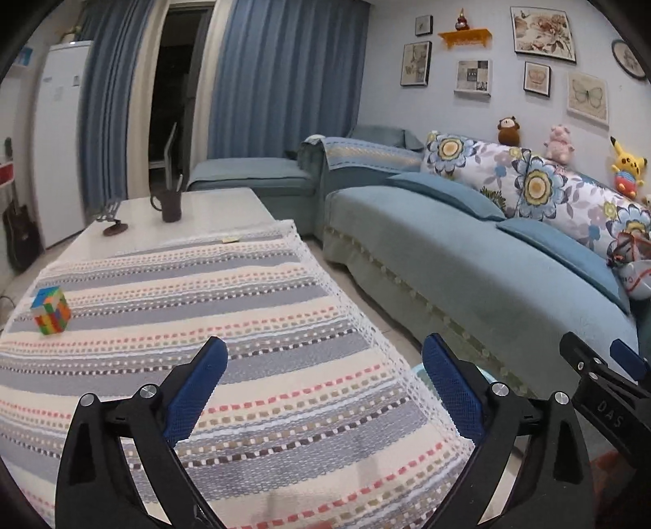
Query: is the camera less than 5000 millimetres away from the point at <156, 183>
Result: yes
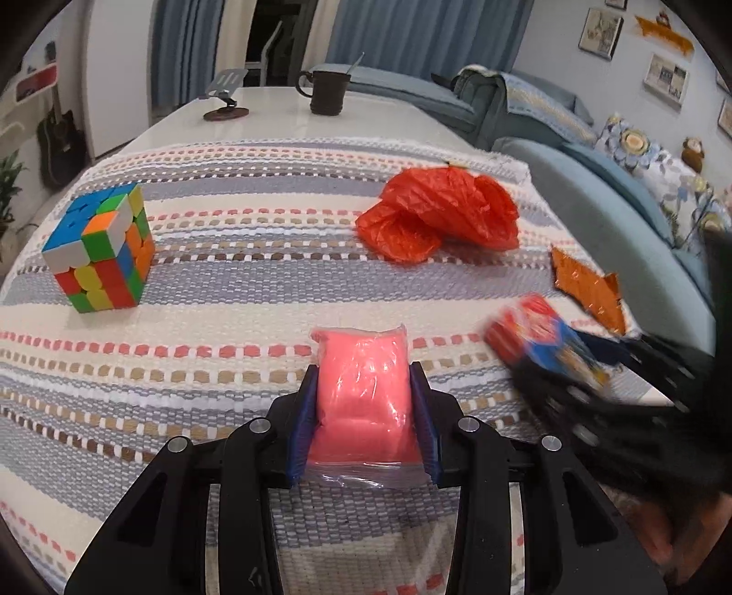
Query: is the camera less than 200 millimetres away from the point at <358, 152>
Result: no
